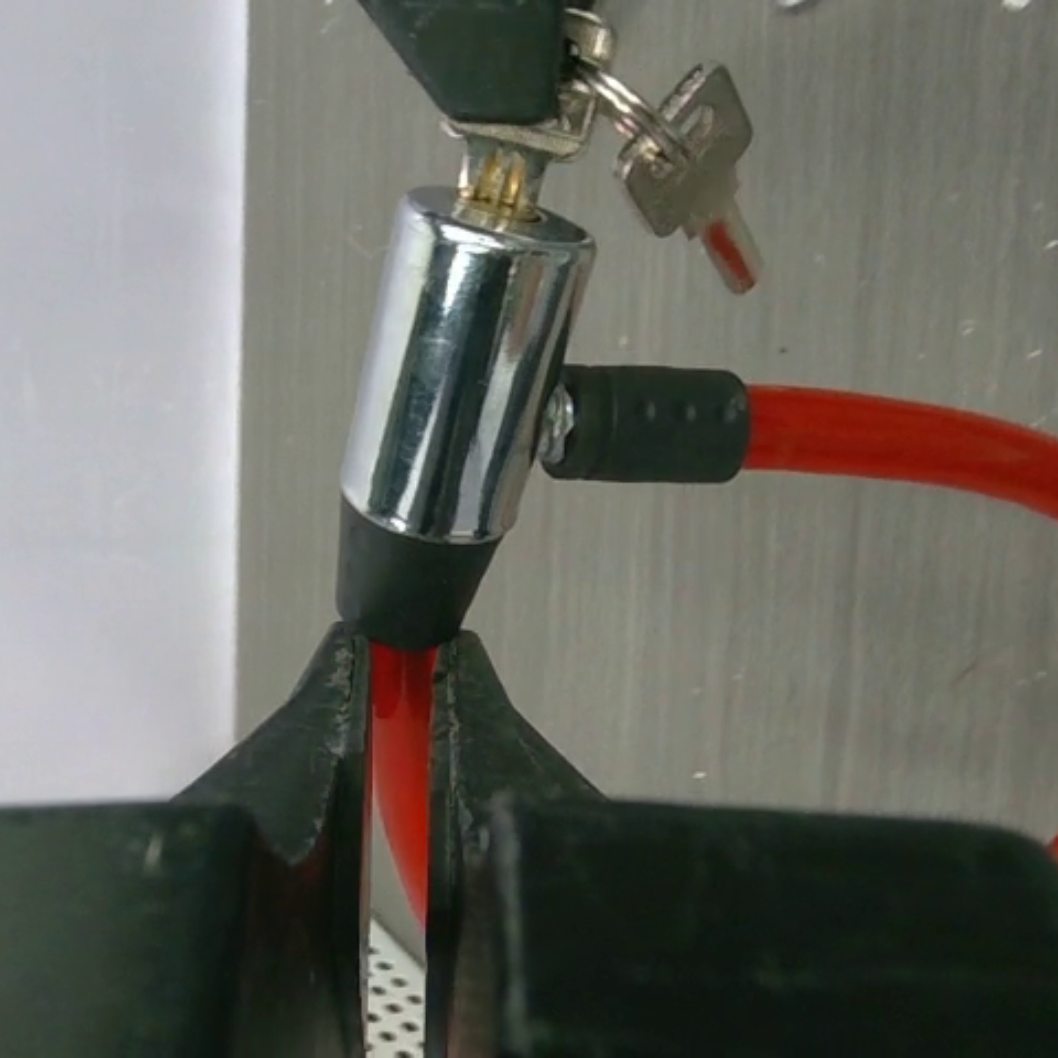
I want to know how far the chrome cylinder is from the camera.
Options: 11.2 cm | 6.9 cm | 18.1 cm
11.2 cm
Please report the distance between the lens and the small silver key @ x=677, y=175.
Options: 6.2 cm | 34.4 cm | 10.9 cm | 19.4 cm
10.9 cm
What width must the gripper clear to close on the chrome cylinder?
Options: 2.3 cm | 1.1 cm
2.3 cm
Determine the length of the chrome cylinder.
Options: 4.1 cm | 2.6 cm | 1.6 cm
4.1 cm
